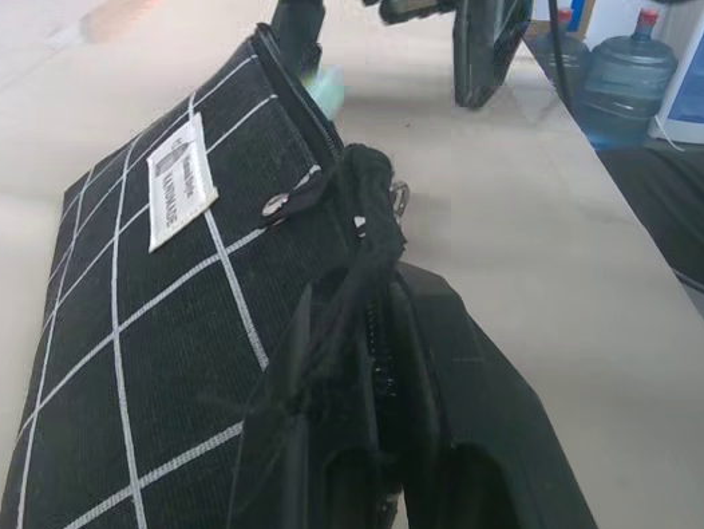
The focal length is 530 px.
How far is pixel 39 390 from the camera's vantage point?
168 mm

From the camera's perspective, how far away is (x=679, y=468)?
16.5 cm

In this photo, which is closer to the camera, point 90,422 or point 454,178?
point 90,422

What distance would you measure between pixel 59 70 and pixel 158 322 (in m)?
0.367

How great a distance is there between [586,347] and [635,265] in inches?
2.30

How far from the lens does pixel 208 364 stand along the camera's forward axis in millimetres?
122

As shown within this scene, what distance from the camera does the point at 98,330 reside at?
6.55 inches

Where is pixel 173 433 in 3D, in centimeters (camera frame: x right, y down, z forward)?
(-4.0, 3.8, 11.7)

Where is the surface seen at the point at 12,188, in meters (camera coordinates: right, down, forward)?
(-0.187, -0.042, 0.279)

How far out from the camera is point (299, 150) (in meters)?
0.142

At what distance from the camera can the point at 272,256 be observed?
127mm

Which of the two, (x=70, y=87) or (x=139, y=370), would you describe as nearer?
(x=139, y=370)

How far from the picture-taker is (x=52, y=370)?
17.1cm

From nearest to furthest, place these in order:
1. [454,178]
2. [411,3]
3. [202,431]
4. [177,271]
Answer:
[202,431] → [177,271] → [411,3] → [454,178]

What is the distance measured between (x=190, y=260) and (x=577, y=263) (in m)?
0.170

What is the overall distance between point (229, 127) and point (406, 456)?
5.55 inches

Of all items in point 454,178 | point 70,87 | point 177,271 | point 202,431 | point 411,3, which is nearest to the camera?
point 202,431

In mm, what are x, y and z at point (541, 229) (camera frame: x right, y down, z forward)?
(90, -17, 258)

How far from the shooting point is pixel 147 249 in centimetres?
17.2

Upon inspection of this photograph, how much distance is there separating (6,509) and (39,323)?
8.0 centimetres

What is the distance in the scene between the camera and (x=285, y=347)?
0.073 meters
